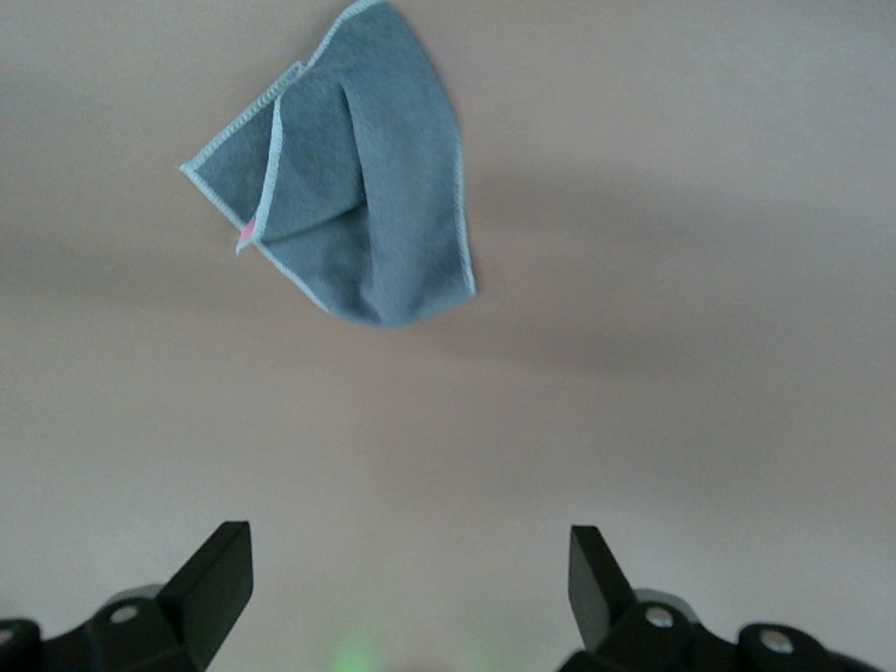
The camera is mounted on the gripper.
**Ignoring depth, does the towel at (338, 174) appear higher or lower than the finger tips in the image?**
The towel at (338, 174) is higher in the image.

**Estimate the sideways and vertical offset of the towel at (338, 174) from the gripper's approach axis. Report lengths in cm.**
Go 5.6 cm to the left and 13.9 cm up.

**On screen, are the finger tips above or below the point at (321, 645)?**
The finger tips appear above the point at (321, 645) in the camera image.

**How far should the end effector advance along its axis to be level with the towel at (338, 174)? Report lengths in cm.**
Approx. 18.3 cm.

